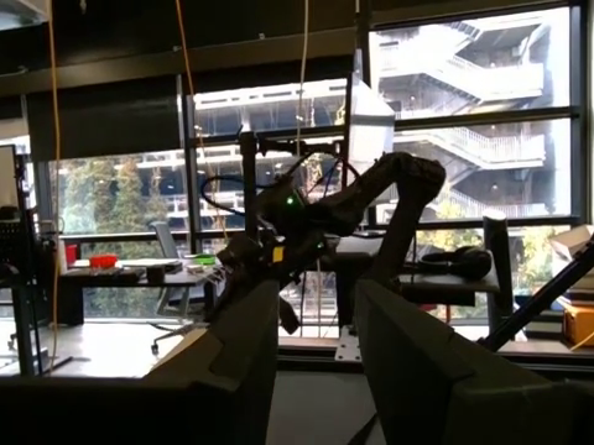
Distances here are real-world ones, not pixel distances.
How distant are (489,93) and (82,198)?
11.433 ft

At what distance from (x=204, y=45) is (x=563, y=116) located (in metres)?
2.85

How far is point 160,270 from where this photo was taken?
2145 millimetres

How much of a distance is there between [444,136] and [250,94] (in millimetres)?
1590

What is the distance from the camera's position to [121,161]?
339.0 centimetres

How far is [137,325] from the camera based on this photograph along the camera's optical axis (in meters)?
3.40

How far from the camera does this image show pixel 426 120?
3222mm

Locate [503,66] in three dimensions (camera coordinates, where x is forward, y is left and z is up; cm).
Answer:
(313.0, -157.3, 119.8)

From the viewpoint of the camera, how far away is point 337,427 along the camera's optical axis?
1.751ft

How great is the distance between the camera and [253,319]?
3.12 inches

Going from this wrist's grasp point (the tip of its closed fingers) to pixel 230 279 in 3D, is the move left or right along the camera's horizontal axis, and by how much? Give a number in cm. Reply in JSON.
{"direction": "left", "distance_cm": 10.3}

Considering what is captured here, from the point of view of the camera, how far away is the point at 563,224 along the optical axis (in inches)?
125.10

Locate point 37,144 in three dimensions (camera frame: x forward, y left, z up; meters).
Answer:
(3.419, 2.295, 0.695)

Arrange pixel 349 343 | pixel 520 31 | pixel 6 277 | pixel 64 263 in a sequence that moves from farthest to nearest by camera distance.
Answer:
pixel 520 31 → pixel 64 263 → pixel 6 277 → pixel 349 343

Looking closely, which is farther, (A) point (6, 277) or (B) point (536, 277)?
(B) point (536, 277)

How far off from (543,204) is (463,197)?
604mm

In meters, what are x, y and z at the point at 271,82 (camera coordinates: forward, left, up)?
(3.225, 0.208, 1.130)

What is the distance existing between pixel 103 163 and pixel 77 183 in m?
0.30

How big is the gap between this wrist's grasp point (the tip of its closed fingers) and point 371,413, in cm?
53.0

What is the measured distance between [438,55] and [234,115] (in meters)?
1.68

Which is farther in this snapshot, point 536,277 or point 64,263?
point 536,277

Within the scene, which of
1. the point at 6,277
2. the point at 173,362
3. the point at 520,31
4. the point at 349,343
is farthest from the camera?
the point at 520,31

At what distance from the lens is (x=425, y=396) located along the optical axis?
0.07 metres

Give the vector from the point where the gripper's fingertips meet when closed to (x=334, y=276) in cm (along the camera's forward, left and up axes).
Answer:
(106.6, -10.3, -13.7)

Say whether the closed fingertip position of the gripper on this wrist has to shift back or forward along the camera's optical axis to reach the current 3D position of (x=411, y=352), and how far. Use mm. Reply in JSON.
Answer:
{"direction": "back", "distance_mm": 38}

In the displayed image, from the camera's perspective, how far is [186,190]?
336.7 cm

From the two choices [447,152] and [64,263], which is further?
[447,152]
